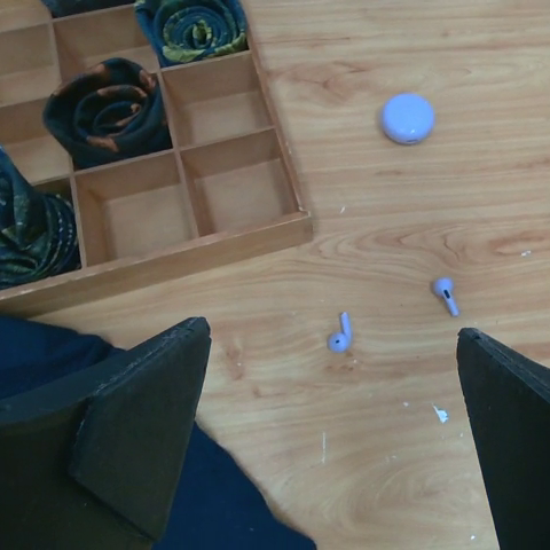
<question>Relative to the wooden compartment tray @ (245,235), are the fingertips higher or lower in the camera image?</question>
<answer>lower</answer>
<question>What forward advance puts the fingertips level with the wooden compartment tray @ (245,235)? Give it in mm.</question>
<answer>around 162 mm</answer>
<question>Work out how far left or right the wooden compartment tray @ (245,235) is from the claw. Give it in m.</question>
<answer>left by 0.069 m</answer>
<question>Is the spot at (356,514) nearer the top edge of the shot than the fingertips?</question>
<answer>no</answer>
